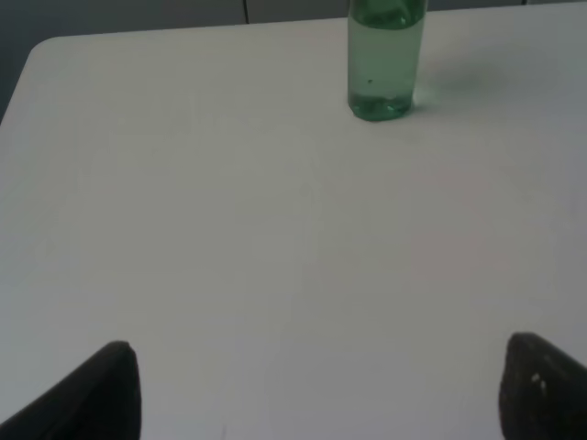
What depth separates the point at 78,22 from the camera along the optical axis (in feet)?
2.35

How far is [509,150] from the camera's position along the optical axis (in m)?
0.51

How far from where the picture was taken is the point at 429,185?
0.49 metres

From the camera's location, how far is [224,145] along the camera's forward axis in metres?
0.53

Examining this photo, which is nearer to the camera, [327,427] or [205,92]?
[327,427]

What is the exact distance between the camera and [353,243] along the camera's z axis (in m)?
0.45

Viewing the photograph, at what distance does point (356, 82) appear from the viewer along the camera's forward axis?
52.2cm

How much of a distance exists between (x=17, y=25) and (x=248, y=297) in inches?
21.26

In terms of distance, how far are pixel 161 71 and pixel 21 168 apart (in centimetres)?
17.4

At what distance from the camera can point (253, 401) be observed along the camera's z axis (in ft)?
1.22

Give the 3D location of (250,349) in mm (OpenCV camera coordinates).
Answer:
(-34, 90, 396)

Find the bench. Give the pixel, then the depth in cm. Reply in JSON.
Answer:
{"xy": [228, 228], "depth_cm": 46.5}

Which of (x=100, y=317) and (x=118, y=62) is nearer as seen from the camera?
(x=100, y=317)

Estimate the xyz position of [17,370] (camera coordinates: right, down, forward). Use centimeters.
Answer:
(-19.5, 10.2, 39.0)

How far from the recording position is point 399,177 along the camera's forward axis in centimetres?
49.7

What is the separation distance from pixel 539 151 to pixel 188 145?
1.064 feet

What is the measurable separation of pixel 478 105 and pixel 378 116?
0.331 ft
